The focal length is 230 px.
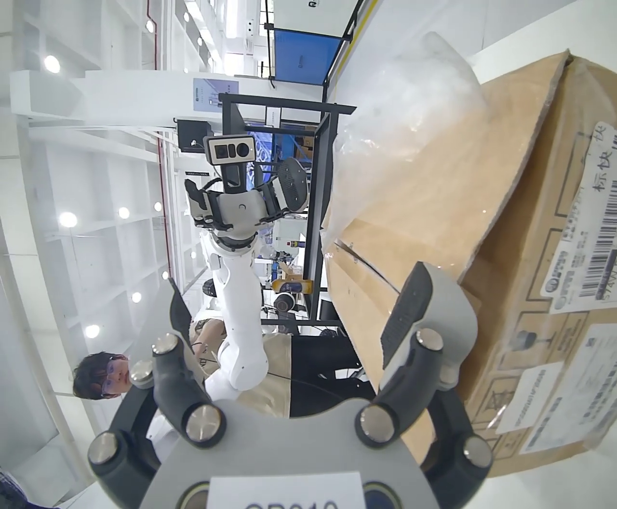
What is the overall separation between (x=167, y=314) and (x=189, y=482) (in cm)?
5.3

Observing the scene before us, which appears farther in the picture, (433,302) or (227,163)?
(227,163)

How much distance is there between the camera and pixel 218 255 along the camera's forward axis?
1.268ft

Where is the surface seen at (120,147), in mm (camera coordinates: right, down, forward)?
(-3328, -2001, 4114)

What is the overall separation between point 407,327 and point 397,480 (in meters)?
0.04

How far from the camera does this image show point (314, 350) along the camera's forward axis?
1.02 metres

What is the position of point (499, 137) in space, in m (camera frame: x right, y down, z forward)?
(0.090, -0.054, 0.099)

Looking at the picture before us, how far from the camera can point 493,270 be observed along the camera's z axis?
10.9cm

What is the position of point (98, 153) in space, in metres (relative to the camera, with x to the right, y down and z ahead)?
(-3.500, -1.780, 3.821)

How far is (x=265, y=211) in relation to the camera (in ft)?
0.97

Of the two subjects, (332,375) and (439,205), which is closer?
(439,205)

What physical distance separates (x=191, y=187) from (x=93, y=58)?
5.18 m

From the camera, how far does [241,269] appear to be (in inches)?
16.13

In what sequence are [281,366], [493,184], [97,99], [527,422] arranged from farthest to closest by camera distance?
[97,99]
[281,366]
[527,422]
[493,184]

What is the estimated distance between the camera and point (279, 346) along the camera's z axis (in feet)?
3.29

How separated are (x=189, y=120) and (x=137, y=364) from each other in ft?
14.91

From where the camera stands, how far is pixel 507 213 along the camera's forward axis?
0.324 feet

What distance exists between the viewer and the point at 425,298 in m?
0.08

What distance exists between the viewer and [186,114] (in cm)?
357.6

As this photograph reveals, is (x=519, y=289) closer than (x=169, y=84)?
Yes

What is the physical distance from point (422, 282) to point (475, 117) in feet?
0.31

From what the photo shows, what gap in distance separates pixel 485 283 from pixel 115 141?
18.469ft

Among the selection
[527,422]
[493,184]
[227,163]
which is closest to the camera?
[493,184]
